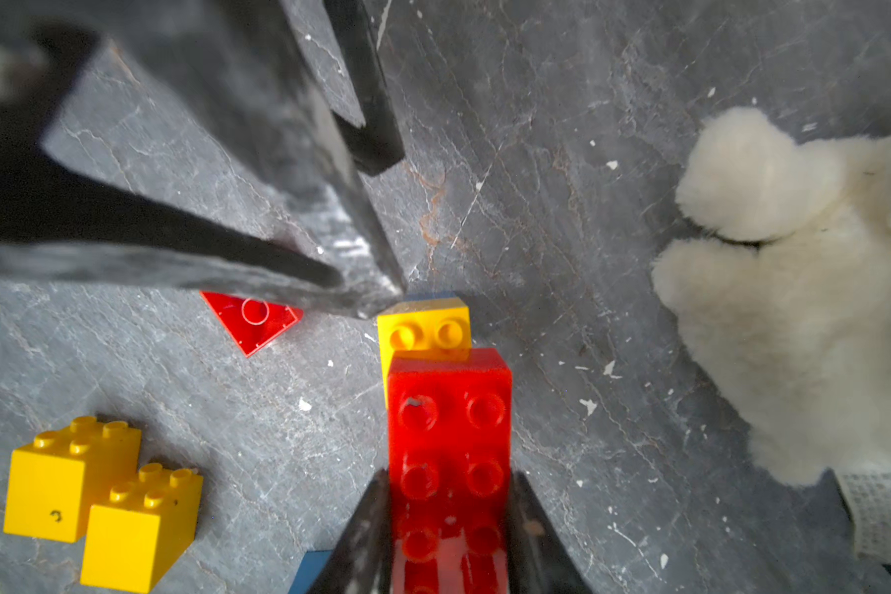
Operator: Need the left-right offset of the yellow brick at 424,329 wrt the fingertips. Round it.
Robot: Close to 1 cm to the left.
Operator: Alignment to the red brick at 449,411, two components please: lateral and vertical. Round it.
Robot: 0 cm to the left and 3 cm up in the end effector's frame.
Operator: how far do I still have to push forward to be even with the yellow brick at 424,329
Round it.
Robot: About 3 cm, forward only.
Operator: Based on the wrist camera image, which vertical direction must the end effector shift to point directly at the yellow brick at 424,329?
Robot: The gripper should go up.
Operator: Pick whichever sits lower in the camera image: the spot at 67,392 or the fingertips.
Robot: The fingertips are lower in the camera image.
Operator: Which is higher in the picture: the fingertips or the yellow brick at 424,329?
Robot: The yellow brick at 424,329 is higher in the picture.
